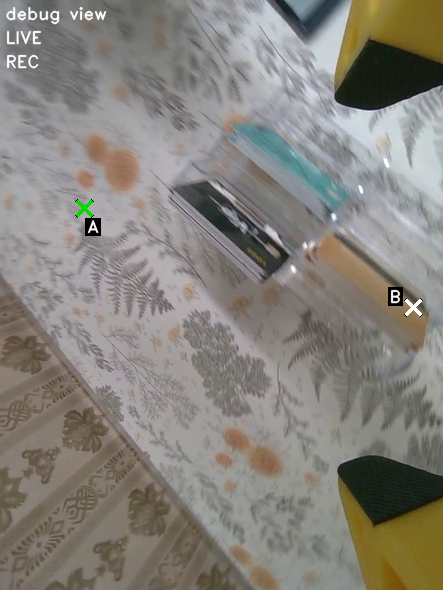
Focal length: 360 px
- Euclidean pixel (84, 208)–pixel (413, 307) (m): 0.370
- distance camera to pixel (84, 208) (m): 0.433
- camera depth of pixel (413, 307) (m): 0.241
